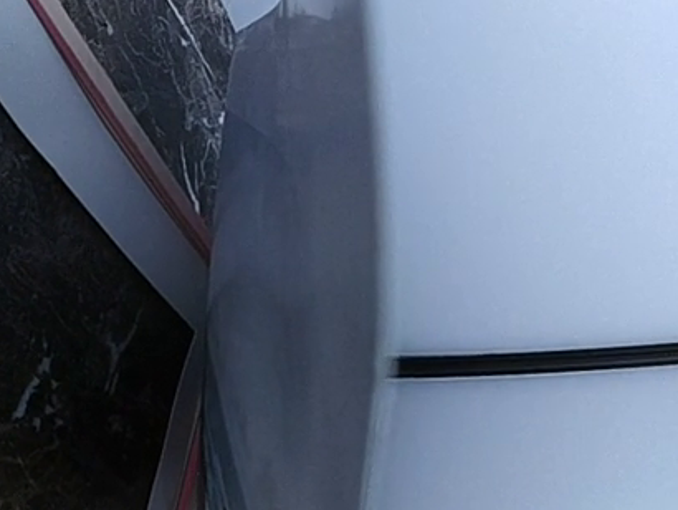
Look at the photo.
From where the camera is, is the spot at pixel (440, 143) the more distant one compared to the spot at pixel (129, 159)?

yep

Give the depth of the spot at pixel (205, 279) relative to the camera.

16 in

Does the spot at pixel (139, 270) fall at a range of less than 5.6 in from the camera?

nope

